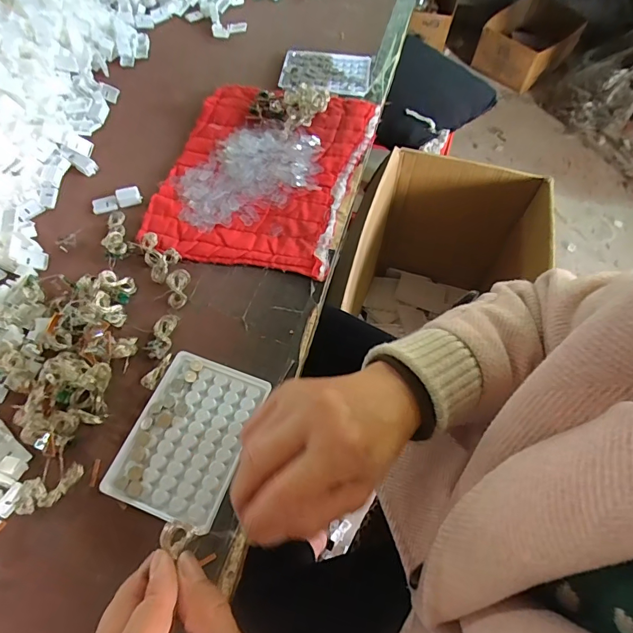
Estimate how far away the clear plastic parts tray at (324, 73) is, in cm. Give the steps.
Opposite edges: (281, 68), (369, 77)
True size: about 13.2 cm
Apparent size = sqrt((369 - 281)^2 + (77 - 68)^2) = 88 px
Focal length: about 420 px
Depth = focal length * true size / apparent size = 420 * 13.2 / 88 = 63.0 cm
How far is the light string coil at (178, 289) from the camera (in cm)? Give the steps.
Opposite edges: (180, 268), (174, 309)
True size: about 4.3 cm
Apparent size = sqrt((180 - 174)^2 + (309 - 268)^2) = 41 px
Depth = focal length * true size / apparent size = 420 * 4.3 / 41 = 44.0 cm
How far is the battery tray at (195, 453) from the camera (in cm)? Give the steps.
Opposite edges: (221, 364), (153, 516)
True size: about 14.2 cm
Apparent size = sqrt((221 - 153)^2 + (516 - 364)^2) = 167 px
Depth = focal length * true size / apparent size = 420 * 14.2 / 167 = 35.7 cm
